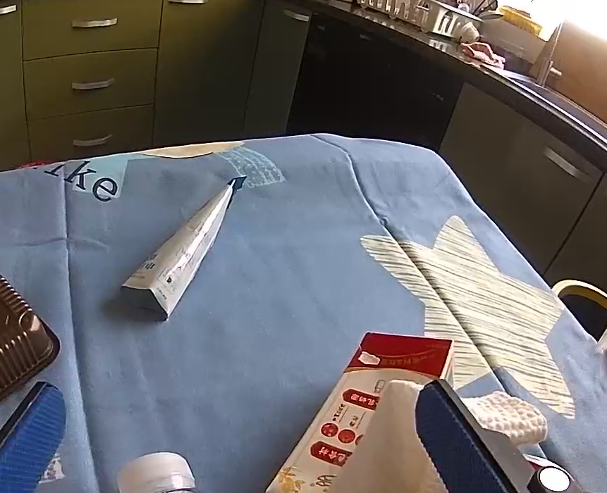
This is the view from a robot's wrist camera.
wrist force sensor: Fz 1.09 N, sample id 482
In this image, is the toothpaste tube @ (185, 248) over 100 millimetres away from the camera?
yep
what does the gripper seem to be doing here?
It looks like it's handling a piece of white cloth or tissue at the table.
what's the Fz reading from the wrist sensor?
Fz reads 1.09 N.
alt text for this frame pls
Wrist-camera view of a kitchen table with a tube, a carton and a bottle with a white cap on it.
How far does the sink counter @ (591, 115) lie from the point of view of this shot? A rough figure will do.
1090 millimetres
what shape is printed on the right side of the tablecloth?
a cream star with thin streaky lines
